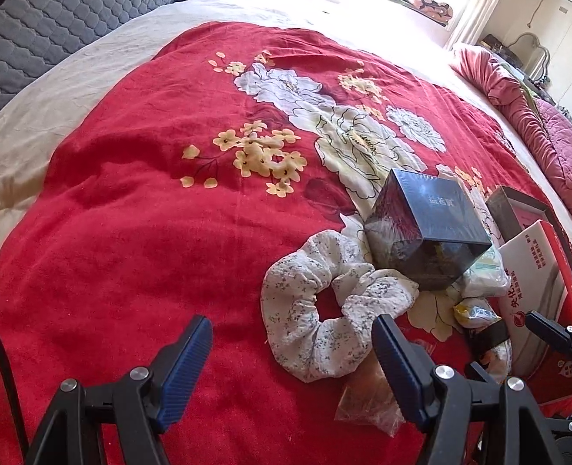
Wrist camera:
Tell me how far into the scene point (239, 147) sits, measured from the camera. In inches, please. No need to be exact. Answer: 10 inches or so.
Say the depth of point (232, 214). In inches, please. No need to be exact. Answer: The camera is 8 inches from point (232, 214).
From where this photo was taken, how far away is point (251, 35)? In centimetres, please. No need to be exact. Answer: Around 41 centimetres.
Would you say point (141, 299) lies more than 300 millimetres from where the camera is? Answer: no
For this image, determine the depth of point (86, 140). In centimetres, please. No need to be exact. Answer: Maybe 19 centimetres.
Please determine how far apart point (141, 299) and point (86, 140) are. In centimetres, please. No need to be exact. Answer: About 17 centimetres apart.
